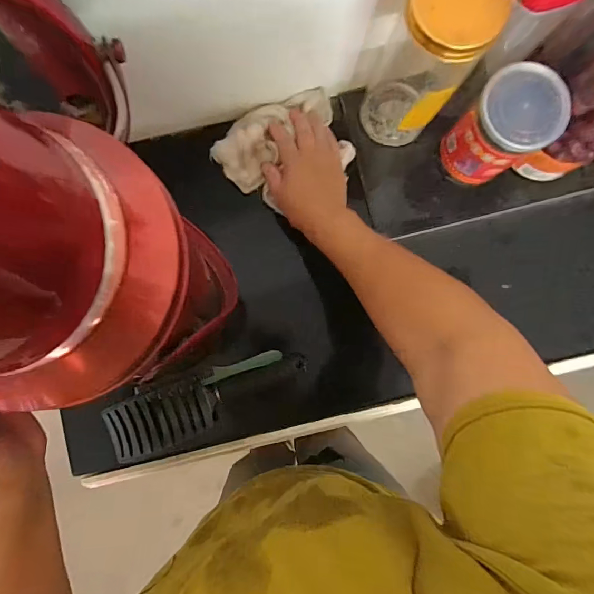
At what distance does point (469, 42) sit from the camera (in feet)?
1.153

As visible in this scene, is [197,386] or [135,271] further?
[197,386]

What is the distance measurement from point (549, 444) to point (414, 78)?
478 mm

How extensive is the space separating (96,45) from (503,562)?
373 millimetres

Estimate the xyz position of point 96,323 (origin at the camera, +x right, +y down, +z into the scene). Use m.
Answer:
(-0.088, 0.012, 0.161)

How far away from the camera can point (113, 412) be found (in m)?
0.430

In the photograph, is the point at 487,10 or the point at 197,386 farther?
the point at 197,386

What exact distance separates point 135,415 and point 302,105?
1.425ft

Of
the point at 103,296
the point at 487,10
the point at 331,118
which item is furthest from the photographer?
the point at 331,118

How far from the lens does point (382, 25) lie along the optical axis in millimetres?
437

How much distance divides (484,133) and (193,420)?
0.452 meters

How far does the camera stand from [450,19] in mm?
350

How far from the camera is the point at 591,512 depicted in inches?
7.03

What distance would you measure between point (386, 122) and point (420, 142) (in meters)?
0.059

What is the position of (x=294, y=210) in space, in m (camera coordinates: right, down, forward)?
(-0.007, -0.101, 0.467)

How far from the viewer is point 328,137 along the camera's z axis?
20.13 inches

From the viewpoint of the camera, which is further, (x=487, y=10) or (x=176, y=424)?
(x=176, y=424)

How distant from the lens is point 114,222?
6.44 inches

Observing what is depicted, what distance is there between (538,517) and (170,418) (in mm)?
364

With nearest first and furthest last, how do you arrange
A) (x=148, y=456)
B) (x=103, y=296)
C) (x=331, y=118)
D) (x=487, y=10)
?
1. (x=103, y=296)
2. (x=487, y=10)
3. (x=148, y=456)
4. (x=331, y=118)

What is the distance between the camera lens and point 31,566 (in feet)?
0.868

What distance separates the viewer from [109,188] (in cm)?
16.7

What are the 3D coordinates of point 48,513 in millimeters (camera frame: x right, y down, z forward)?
(-200, 174, 285)
